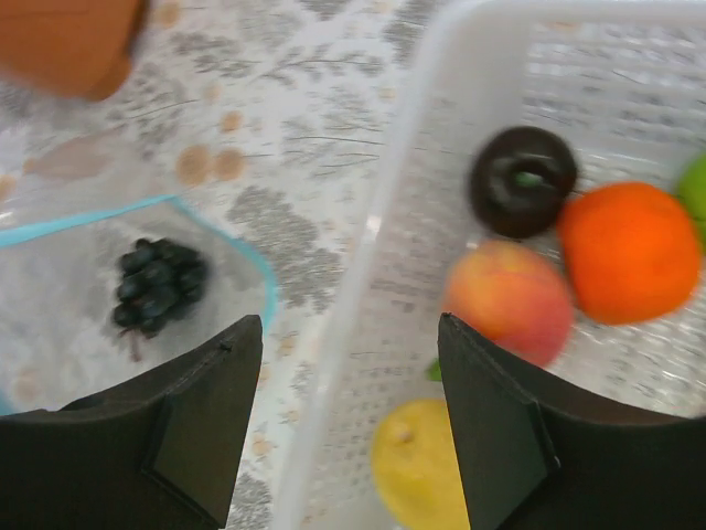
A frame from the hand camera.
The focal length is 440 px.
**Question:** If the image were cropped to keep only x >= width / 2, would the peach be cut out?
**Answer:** no

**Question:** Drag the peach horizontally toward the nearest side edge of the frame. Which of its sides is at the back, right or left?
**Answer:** left

